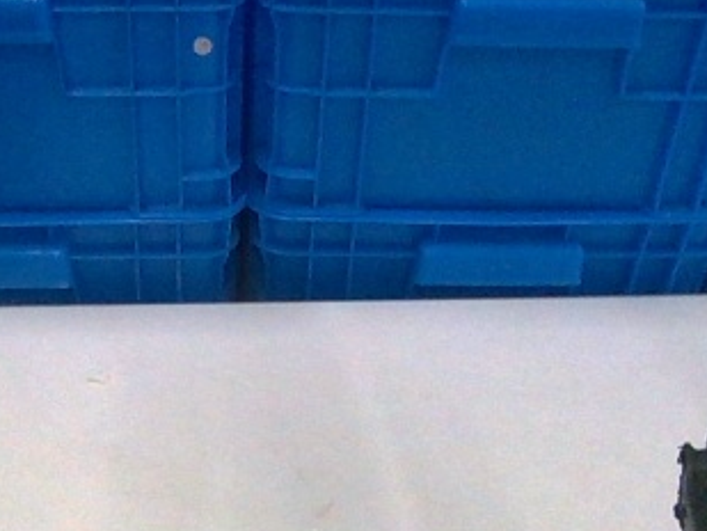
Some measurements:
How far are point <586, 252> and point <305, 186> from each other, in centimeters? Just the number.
18.9
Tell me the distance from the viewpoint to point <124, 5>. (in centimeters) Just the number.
48.3
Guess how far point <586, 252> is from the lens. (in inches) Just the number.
24.3
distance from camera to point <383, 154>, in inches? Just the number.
22.2
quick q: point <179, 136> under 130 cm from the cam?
yes
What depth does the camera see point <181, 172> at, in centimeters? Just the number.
54.2
